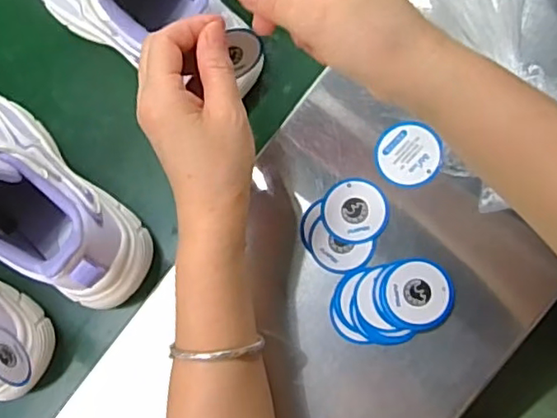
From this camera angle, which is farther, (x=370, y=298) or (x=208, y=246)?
(x=370, y=298)

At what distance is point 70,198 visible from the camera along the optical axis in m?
0.42

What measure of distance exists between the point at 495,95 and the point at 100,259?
28.1 cm

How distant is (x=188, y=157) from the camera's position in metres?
0.34

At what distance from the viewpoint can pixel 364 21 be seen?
311mm

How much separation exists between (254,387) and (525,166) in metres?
0.20

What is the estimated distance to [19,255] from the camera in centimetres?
40.6

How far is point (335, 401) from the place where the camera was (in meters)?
0.42

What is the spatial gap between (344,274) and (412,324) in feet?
0.20

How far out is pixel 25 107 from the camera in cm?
51.8

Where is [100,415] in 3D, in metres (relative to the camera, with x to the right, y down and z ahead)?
(-0.142, 0.164, 0.449)

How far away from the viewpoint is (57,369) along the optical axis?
47.7 centimetres

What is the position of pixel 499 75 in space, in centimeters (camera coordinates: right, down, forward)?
(11.4, -6.7, 31.8)

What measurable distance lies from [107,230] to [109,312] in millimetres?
90

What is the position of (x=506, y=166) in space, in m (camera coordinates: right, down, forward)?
(0.119, -0.021, 0.317)

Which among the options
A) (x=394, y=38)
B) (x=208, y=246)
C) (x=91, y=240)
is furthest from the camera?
(x=91, y=240)

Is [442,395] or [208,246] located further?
[442,395]

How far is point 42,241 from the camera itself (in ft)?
1.53

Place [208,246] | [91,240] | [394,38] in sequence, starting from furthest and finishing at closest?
[91,240] → [208,246] → [394,38]

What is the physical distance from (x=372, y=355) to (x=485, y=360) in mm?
80

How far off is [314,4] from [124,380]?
0.30m

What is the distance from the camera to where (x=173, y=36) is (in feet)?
1.15
